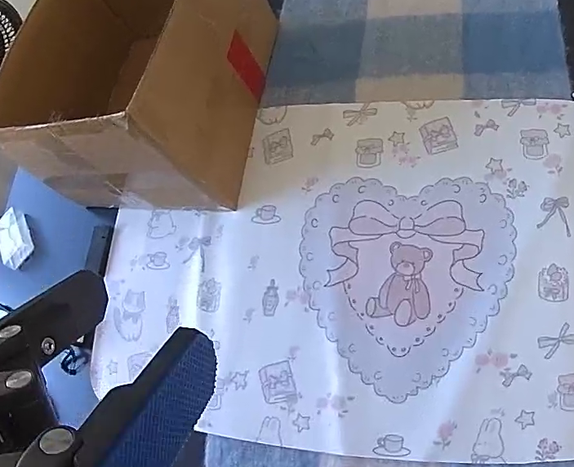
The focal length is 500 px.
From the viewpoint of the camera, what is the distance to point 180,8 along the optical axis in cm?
45.3

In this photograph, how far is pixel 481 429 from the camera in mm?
434

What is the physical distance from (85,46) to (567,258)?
70.0 centimetres

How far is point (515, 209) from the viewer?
0.486 m

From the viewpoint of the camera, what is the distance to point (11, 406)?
0.328ft

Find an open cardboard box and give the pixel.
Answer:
[126, 85]

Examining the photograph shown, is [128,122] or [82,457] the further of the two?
[128,122]

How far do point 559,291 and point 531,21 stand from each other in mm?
353

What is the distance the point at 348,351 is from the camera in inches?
19.86

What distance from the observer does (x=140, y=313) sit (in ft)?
2.017

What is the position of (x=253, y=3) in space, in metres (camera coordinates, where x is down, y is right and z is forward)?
(-0.289, -0.055, 0.600)

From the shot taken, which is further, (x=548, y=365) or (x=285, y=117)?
(x=285, y=117)

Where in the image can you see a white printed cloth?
[429,272]

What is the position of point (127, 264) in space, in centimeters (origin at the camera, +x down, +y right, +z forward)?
(4.3, -21.3, 64.4)

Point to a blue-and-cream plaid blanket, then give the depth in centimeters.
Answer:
(411, 43), 59.7 centimeters

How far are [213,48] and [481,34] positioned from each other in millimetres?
333

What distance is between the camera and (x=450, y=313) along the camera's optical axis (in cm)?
48.0

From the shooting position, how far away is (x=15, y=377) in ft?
0.350

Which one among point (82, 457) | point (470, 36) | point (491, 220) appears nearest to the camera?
point (82, 457)

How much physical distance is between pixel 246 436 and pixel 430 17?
0.560 meters
